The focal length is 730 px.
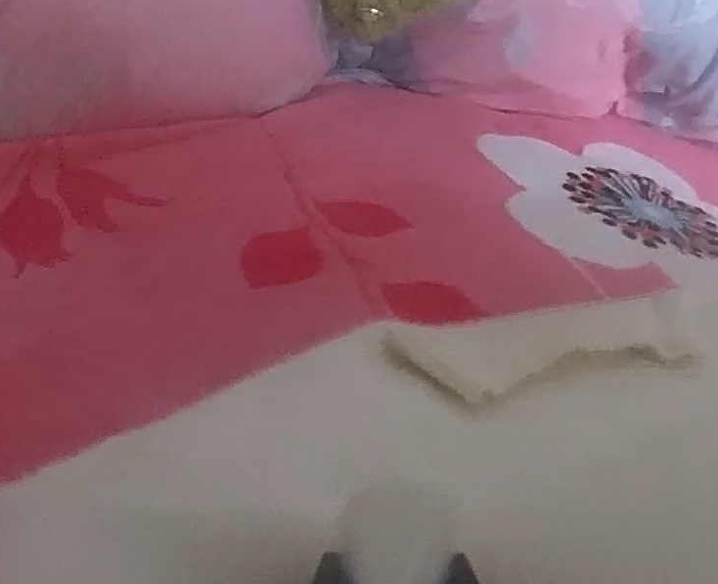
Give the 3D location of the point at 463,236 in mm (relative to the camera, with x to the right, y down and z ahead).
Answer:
(59, -33, 417)

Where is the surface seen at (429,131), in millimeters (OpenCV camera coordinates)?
(52, -122, 542)

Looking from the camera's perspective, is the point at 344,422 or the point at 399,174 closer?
the point at 344,422

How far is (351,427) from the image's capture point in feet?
0.754

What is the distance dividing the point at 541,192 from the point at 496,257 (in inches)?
4.54

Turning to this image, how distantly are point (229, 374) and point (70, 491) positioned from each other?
10.7cm

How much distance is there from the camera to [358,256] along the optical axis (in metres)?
0.375

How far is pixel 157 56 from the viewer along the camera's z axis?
427 millimetres

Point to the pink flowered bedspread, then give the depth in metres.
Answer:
(93, 319), 0.293 metres

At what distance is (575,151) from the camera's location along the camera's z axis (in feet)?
1.899

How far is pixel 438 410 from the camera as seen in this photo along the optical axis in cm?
25.2

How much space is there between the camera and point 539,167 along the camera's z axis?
1.743 feet

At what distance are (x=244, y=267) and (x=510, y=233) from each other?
0.171 metres

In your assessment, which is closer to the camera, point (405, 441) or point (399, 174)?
point (405, 441)

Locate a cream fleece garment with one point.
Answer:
(582,475)

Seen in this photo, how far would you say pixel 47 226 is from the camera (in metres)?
0.348

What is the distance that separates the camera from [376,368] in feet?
0.879

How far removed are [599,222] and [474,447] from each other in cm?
29.3

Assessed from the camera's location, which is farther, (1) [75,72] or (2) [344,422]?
(1) [75,72]
